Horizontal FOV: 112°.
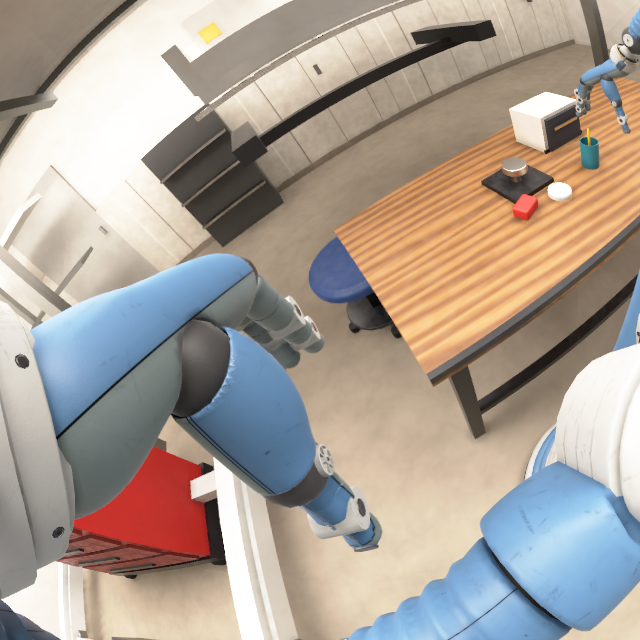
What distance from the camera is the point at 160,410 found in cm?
8.8

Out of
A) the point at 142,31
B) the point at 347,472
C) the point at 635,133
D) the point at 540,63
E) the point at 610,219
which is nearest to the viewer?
the point at 610,219

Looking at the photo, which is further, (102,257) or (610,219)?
(102,257)

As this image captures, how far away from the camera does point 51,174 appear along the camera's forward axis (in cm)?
308.5

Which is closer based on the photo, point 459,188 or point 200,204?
point 459,188

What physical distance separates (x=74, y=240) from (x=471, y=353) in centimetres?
517.2

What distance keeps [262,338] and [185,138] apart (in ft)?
12.454

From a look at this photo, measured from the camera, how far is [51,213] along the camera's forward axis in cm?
341.1

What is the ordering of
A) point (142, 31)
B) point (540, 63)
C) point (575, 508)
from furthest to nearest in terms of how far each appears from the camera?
point (540, 63) → point (142, 31) → point (575, 508)

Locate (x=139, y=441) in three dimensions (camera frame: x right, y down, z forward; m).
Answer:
(-0.050, 0.034, 0.078)

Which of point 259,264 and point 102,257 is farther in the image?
point 102,257

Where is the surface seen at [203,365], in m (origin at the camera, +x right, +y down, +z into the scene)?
(-0.040, 0.016, 0.107)

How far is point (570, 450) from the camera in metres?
0.164

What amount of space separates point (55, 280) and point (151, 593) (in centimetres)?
468.7

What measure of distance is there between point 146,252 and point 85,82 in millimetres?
2638

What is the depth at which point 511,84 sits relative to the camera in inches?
123.81

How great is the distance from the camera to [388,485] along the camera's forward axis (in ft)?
4.723

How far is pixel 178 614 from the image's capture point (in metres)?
1.416

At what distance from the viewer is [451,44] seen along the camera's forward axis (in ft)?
6.589

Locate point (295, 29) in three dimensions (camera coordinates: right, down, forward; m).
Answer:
(-0.163, -1.928, 1.576)

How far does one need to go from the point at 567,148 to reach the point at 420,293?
0.929m

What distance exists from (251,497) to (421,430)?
2.990 feet

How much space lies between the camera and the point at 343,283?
1.657 meters
